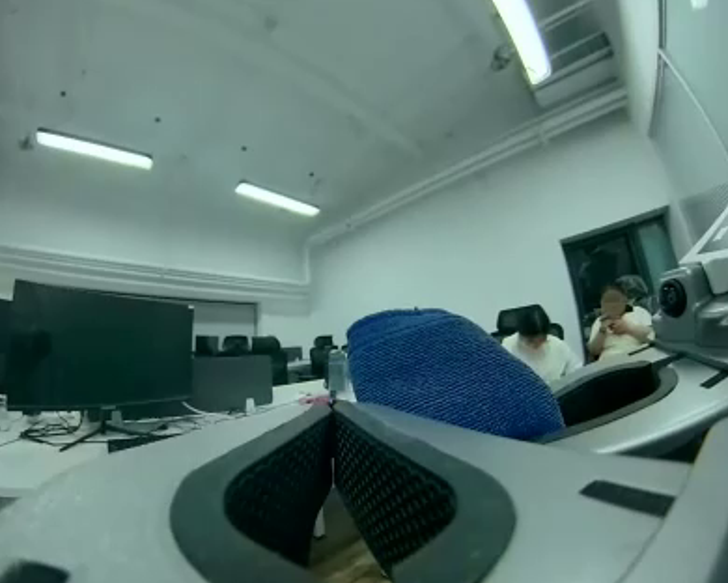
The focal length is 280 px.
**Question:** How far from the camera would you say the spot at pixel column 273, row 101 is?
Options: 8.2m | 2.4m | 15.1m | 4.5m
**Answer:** 2.4m

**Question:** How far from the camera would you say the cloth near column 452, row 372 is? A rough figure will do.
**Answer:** 0.1m.

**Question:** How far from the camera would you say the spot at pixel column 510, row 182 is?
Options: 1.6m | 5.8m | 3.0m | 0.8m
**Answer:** 3.0m

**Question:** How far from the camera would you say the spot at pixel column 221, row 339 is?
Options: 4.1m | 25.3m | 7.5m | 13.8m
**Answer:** 4.1m

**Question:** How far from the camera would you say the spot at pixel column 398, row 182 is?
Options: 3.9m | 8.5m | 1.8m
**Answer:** 3.9m

